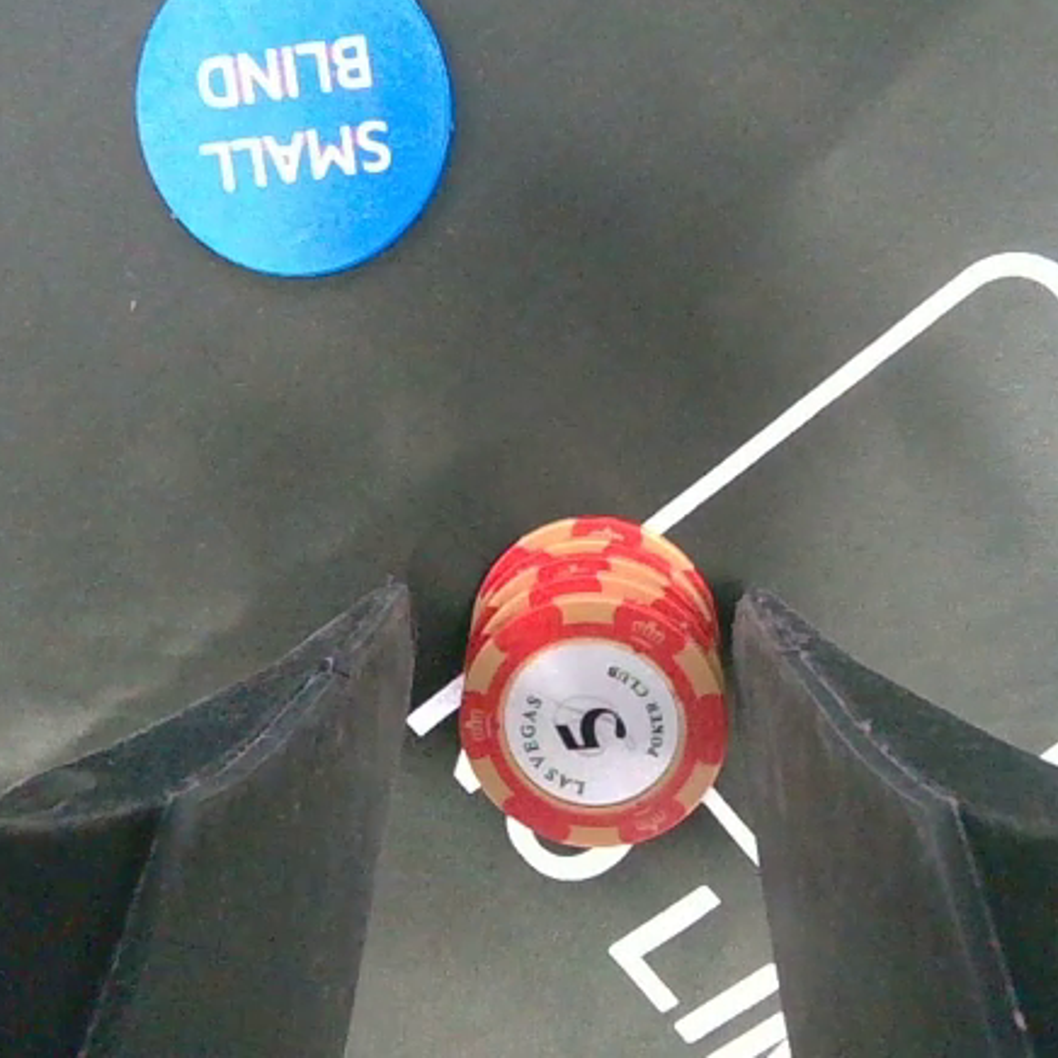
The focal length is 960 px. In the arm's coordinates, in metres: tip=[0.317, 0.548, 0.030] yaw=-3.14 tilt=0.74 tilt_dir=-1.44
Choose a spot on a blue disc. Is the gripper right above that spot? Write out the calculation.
Blue disc: at (294, 98)
Spot straight below the gripper: (569, 611)
Gap right in the picture ≈ -0.042 m
Gap up in the picture ≈ 0.078 m
Picture right, in the arm's axes = (cos(yaw), sin(yaw)) = (cos(-3.14), sin(-3.14)) = (-1.000, -0.002)
Picture up, in the arm's axes = (-sin(yaw), cos(yaw)) = (0.002, -1.000)
Move = gap right × picture right + gap up × picture up = -0.042 × (-1.000, -0.002) + 0.078 × (0.002, -1.000) = (0.042, -0.078) m
Goal = tip + move = (0.317, 0.548) + (0.042, -0.078) = (0.359, 0.470) m
Length of the move = √(0.042² + (-0.078)²) = 0.089 m
Lined up (within 0.02 m)? 0.089 ≥ 0.02, so no
